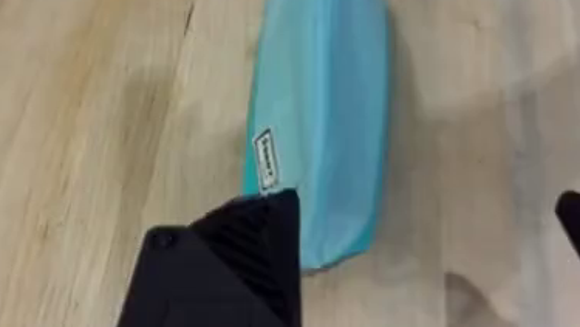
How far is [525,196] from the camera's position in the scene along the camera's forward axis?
0.35m

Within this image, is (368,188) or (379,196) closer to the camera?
(368,188)

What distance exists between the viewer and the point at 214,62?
1.282 ft

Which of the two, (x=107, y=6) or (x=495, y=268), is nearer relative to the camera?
(x=495, y=268)

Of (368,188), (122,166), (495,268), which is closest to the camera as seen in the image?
(368,188)

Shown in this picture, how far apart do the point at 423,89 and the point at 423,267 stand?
0.12 meters

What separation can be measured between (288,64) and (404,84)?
0.390 ft

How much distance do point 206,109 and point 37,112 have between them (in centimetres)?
10.9

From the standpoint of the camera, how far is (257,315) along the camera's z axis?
4.51 inches

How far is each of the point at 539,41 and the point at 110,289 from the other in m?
0.34

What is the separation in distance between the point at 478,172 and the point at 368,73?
105mm

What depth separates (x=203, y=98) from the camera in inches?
14.91

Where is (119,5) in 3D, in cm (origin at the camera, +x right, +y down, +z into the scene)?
(-12.3, -11.4, 40.9)

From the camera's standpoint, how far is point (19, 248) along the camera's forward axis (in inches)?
13.18

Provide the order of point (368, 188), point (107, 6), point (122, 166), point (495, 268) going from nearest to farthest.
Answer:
1. point (368, 188)
2. point (495, 268)
3. point (122, 166)
4. point (107, 6)

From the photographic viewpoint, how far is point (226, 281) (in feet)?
0.41

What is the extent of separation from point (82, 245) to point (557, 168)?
30.2cm

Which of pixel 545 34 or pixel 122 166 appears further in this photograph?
pixel 545 34

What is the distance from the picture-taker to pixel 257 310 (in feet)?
0.38

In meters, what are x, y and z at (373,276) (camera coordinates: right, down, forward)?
(0.049, 0.067, 0.331)

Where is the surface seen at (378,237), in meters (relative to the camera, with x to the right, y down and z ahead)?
(0.054, 0.045, 0.341)

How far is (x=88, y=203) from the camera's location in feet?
1.14

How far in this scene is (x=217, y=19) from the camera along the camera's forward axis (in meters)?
0.41
